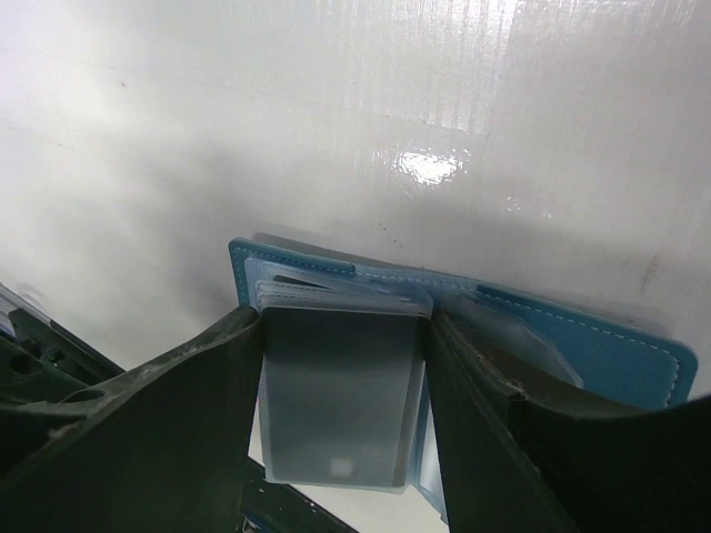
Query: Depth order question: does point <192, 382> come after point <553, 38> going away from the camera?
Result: No.
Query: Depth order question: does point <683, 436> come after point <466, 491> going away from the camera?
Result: No.
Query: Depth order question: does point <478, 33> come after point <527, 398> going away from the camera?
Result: Yes.
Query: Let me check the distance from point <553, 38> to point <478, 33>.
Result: 1.8 centimeters.
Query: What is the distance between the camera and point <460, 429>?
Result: 10.0 centimeters.
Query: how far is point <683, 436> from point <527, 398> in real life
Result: 3.4 centimeters.
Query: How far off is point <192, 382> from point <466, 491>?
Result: 6.3 centimeters.
